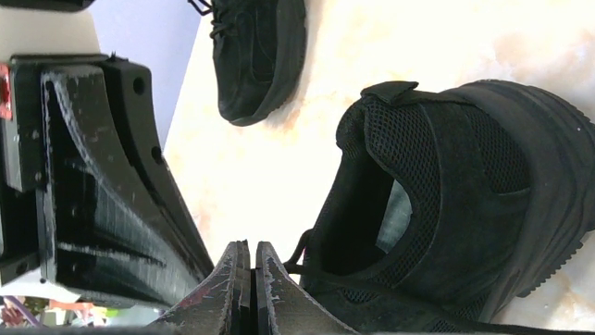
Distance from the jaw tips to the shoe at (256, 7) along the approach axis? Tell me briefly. Around 29.7 cm to go.
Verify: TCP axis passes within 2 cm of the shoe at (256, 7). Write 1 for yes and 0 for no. 0
